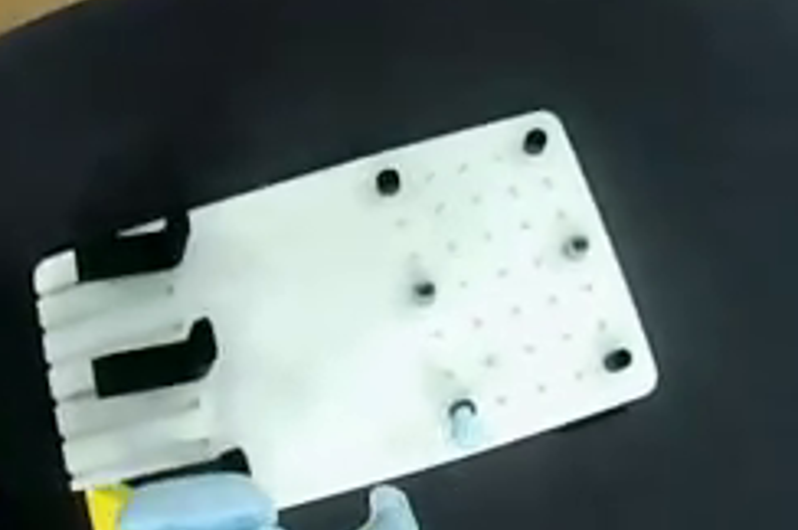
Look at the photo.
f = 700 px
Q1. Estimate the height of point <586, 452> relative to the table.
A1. Approximately 0.0 in

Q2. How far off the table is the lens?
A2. Approximately 13.0 in

